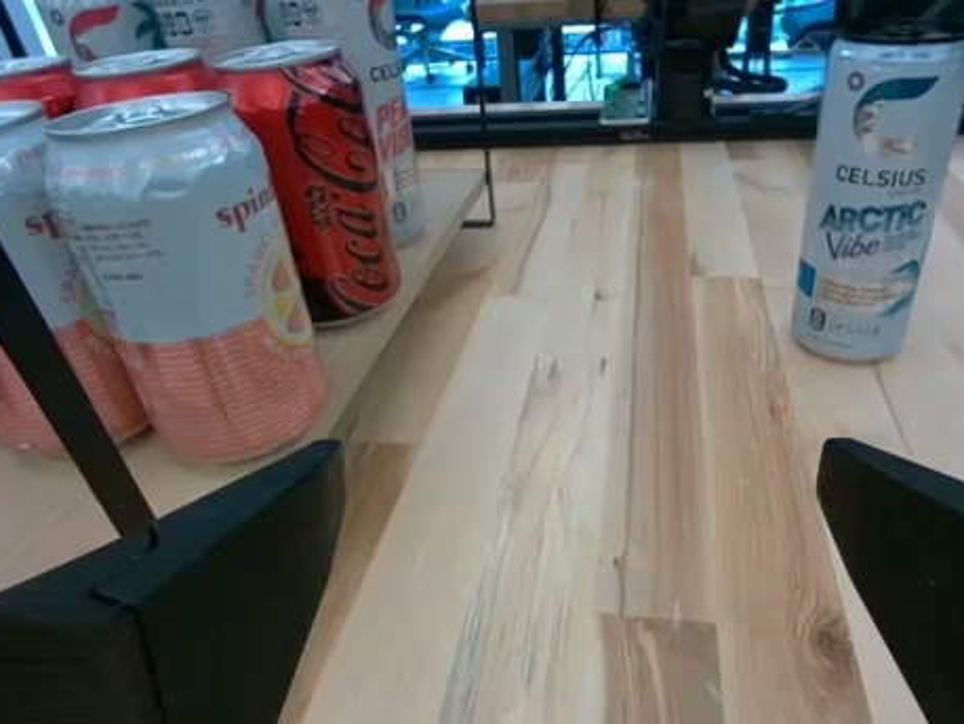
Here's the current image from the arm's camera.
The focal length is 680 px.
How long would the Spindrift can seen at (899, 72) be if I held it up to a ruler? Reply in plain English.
It comes to about 163 mm.

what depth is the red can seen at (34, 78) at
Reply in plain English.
Maybe 292 mm.

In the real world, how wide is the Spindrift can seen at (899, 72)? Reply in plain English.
Around 60 mm across.

